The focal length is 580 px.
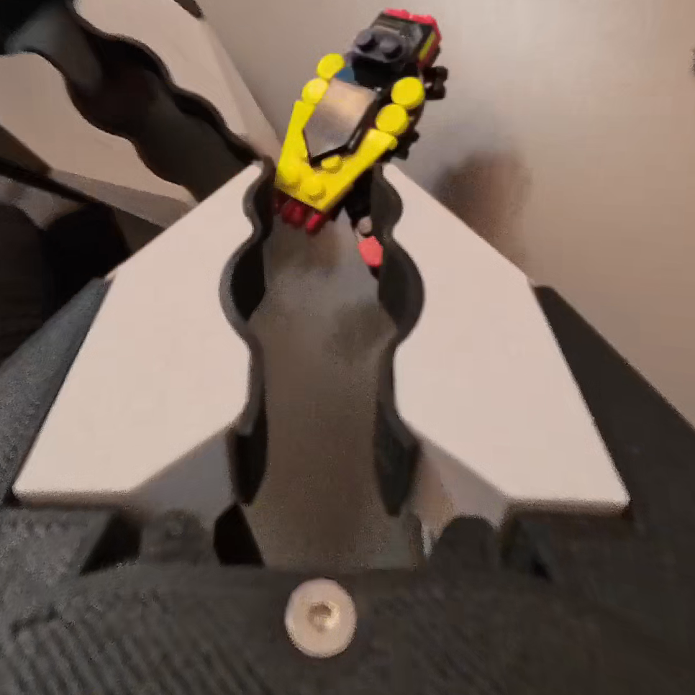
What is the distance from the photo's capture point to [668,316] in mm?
135

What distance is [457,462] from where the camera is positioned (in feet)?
0.235

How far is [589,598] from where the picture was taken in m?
0.063

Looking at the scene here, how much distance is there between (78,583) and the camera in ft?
0.191

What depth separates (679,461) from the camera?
0.240ft

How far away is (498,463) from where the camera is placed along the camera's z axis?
7.2 centimetres

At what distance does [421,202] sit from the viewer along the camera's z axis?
111 millimetres

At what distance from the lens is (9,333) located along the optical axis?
0.191m
